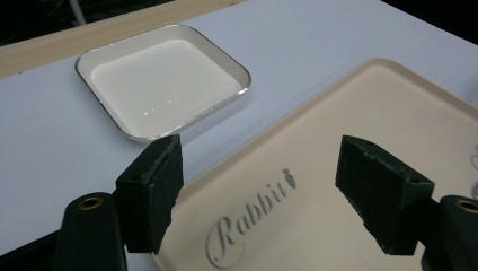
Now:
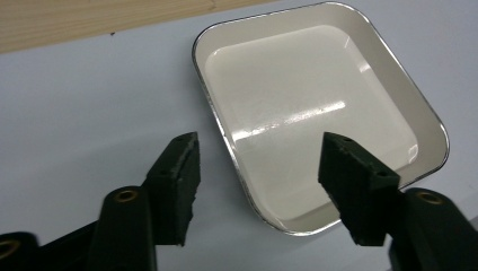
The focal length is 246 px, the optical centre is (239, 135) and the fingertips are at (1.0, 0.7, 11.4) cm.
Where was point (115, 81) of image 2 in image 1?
[25, 98]
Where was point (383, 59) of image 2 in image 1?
[212, 48]
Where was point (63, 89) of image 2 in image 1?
out of view
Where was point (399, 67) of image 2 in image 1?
[221, 50]
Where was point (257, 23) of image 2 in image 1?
[121, 45]
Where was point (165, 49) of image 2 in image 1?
[59, 73]
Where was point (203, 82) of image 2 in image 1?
[88, 86]
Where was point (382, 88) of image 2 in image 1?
[217, 65]
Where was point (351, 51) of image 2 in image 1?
[194, 50]
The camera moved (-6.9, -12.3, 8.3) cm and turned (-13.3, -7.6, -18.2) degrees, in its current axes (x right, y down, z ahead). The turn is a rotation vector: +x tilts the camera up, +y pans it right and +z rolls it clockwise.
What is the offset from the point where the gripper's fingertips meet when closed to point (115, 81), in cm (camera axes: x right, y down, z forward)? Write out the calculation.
In image 1: (25, 98)
Lens distortion: small
Without the rotation = (25, 98) rotated by (13.3, 7.6, 18.2) degrees = (90, -18)
Disparity in y = -18 − 81 = -99 px
Pixels from centre = -18 − 135 = -153 px
Depth = (focal length × move down − pixels from centre × move ahead) / disparity = (246 × (-12.3) − (-153) × 8.3) / (-99) = (-3025.8 − (-1269.9)) / (-99) = -1755.9 / (-99) = 17.7 cm
Right of the camera = (x − centre x) × depth / focal length = (115 − 239) × 17.7 / 246 = -8.9 cm
Down from the camera = (y − centre y) × depth / focal length = (81 − 135) × 17.7 / 246 = -3.9 cm
Offset = (right, down, depth) − fingertips = (-8.9, -3.9, 17.7) − (1.0, 0.7, 11.4) = (-9.9, -4.6, 6.3) cm
Between the fingers? no
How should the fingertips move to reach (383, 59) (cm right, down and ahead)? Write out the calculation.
In image 1: (212, 48)
Lens distortion: small
Without the rotation = (212, 48) rotated by (13.3, 7.6, 18.2) degrees = (285, -22)
Disparity in x = 285 − 383 = -98 px
Pixels from centre = 285 − 239 = 46 px
Depth = (focal length × move right − pixels from centre × move ahead) / disparity = (246 × (-6.9) − 46 × 8.3) / (-98) = (-1697.4 − 381.8) / (-98) = -2079.2 / (-98) = 21.2 cm
Right of the camera ≈ 12.6 cm
Down from the camera ≈ -6.7 cm
Offset = (right, down, depth) − fingertips = (12.6, -6.7, 21.2) − (1.0, 0.7, 11.4) = (11.6, -7.4, 9.8) cm
Between the fingers? no
